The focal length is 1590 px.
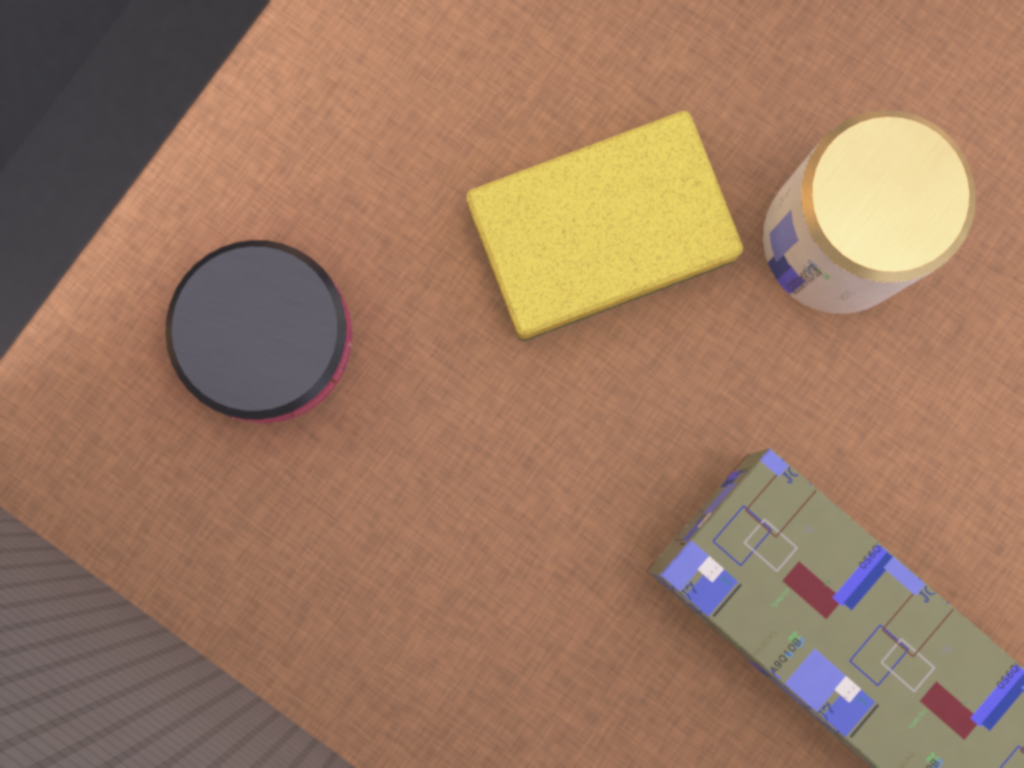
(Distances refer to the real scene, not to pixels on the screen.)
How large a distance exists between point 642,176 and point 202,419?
0.795 ft

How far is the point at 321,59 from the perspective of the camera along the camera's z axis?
0.785 metres

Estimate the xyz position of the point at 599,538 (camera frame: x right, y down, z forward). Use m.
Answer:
(0.042, 0.075, 0.765)

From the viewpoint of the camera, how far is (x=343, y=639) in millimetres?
761

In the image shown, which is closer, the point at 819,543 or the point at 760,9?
the point at 819,543

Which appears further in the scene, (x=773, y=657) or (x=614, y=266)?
(x=614, y=266)

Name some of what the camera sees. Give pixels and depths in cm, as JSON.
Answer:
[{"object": "can", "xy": [258, 331], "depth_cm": 73.8}]

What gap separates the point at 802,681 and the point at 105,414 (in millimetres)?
353

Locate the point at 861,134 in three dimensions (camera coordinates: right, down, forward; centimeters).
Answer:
(14.8, -10.5, 67.0)

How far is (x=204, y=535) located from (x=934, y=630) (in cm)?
34.2

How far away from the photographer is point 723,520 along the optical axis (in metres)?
0.695

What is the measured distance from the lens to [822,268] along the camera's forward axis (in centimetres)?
69.0

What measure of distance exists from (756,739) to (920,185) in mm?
274

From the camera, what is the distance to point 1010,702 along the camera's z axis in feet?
2.259

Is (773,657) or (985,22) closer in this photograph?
(773,657)

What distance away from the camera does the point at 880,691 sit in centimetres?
68.9

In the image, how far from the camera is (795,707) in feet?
2.487

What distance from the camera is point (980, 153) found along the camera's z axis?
782 millimetres
